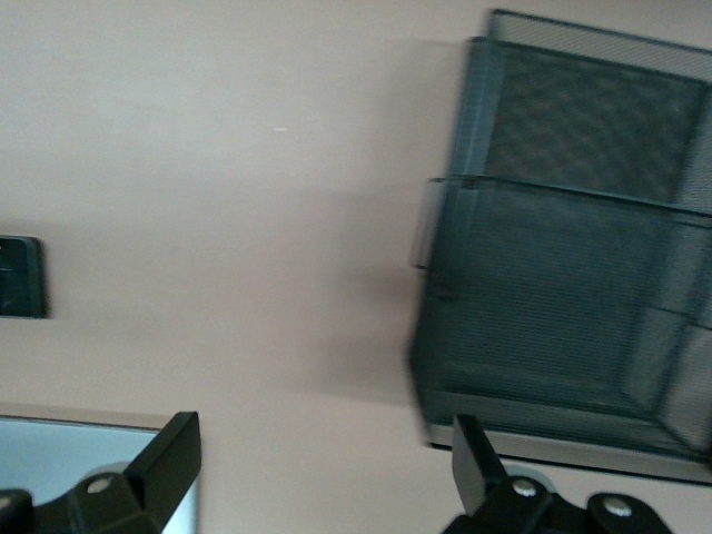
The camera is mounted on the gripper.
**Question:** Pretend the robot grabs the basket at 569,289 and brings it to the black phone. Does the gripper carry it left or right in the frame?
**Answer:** Left

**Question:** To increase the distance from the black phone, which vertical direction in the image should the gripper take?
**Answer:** Down

